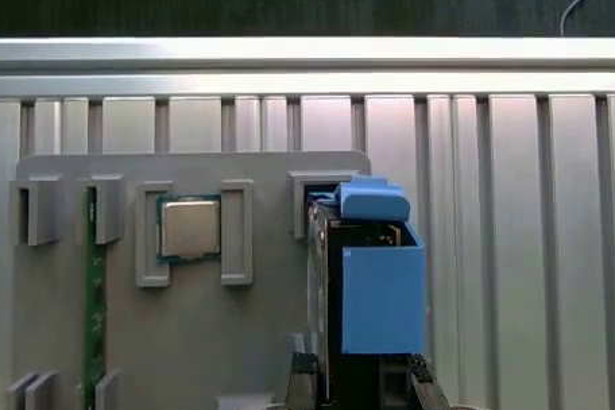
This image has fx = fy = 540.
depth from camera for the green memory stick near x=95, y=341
28.6 centimeters
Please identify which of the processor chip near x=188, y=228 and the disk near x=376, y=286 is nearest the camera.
the disk
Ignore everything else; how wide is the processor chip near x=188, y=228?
3.2 centimeters
